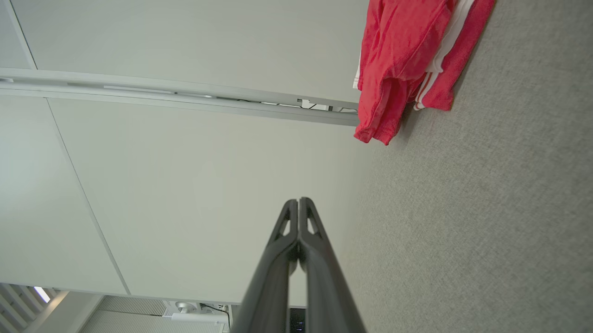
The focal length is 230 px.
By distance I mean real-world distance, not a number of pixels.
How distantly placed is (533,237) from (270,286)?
15.2cm

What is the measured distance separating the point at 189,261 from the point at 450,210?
3.481 feet

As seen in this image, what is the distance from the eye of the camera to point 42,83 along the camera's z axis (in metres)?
0.621

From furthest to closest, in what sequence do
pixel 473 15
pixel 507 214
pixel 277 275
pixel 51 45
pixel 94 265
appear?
pixel 94 265, pixel 51 45, pixel 473 15, pixel 507 214, pixel 277 275

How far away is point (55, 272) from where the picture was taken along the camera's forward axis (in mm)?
1045

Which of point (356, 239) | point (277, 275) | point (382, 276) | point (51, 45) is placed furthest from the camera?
point (51, 45)

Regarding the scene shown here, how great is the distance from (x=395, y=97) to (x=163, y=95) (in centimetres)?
66.7

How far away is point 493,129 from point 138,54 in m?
0.783

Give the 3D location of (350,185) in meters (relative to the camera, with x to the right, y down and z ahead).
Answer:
(0.186, 0.000, 0.789)

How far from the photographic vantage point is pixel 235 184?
2.631 ft

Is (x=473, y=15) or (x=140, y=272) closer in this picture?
(x=473, y=15)

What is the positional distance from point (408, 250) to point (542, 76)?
178 millimetres

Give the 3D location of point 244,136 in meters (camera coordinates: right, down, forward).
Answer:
(-0.161, -0.152, 0.713)

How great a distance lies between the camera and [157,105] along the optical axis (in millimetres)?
662

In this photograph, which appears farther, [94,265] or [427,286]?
[94,265]

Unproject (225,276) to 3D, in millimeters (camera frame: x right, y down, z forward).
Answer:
(-330, 424, 1056)

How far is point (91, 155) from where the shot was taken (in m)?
0.742

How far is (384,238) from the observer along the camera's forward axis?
301mm

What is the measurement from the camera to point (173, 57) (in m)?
0.603

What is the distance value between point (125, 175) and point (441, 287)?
93.5 cm

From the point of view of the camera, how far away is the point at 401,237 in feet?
0.838

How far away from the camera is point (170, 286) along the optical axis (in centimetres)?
110.5

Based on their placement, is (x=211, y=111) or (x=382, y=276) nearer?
(x=382, y=276)
